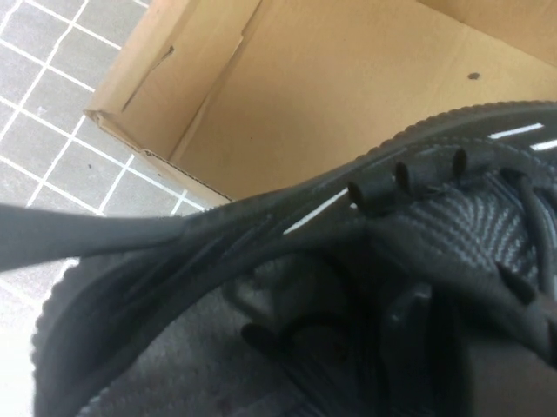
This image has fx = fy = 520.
[request] How much is the distance from the spot at (242, 161) to the box floor at (331, 86), in centimetres? Round it. Format: JSON
[reply] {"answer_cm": 8}
[request] Given the box floor at (331, 86) and the spot at (270, 243), return the one farther from the camera. Format: JSON
[reply] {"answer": "box floor at (331, 86)"}
[request] Which is at less depth: the spot at (267, 300) or the spot at (242, 161)? Format: JSON
[reply] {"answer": "spot at (267, 300)"}
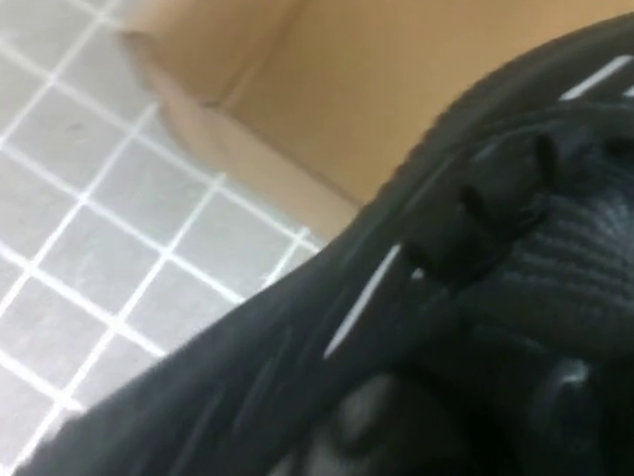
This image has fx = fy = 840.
[request] How much is the distance from the box at (335, 52) to the spot at (129, 296), in centimetres? Round it. Format: JSON
[reply] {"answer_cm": 15}
[request] Which is at less depth: the spot at (257, 49) or the spot at (243, 160)? Format: JSON
[reply] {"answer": "spot at (243, 160)"}
